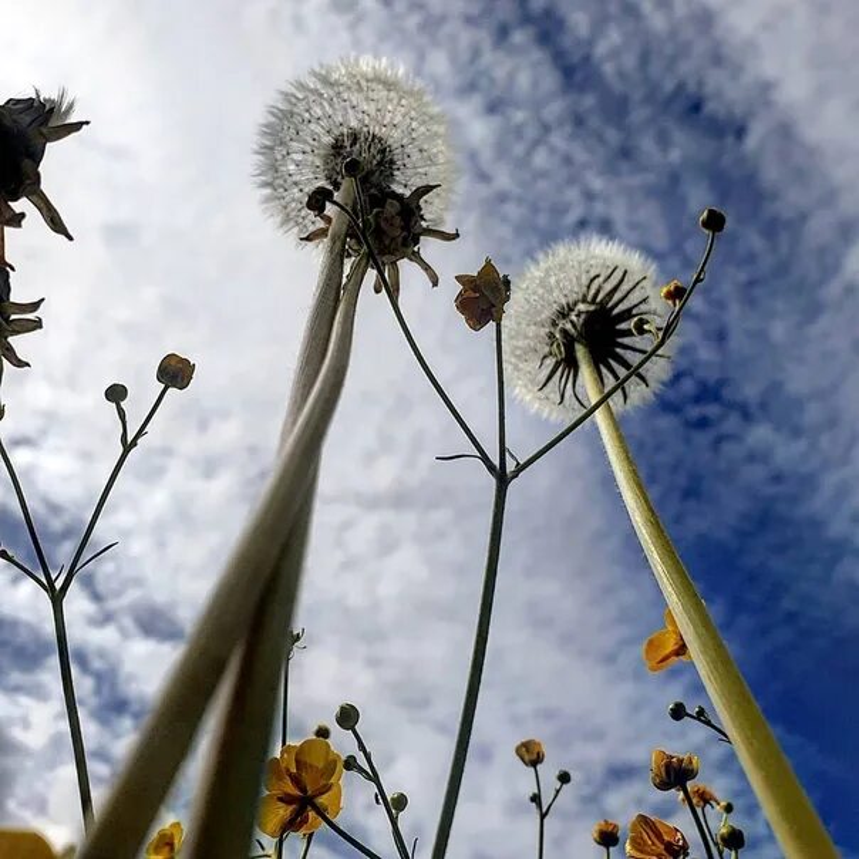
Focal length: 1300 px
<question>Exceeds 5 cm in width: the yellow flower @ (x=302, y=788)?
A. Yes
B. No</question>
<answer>B.</answer>
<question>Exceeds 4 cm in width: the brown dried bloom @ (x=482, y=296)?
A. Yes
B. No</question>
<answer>B.</answer>
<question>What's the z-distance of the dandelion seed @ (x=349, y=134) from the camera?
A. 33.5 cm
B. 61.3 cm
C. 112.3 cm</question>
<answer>A.</answer>
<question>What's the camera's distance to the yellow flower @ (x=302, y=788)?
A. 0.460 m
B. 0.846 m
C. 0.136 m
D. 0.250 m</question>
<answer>D.</answer>
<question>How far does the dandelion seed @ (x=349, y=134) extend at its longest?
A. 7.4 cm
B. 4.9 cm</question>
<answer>B.</answer>
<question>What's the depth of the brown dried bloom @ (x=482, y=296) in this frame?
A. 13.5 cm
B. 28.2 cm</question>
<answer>B.</answer>
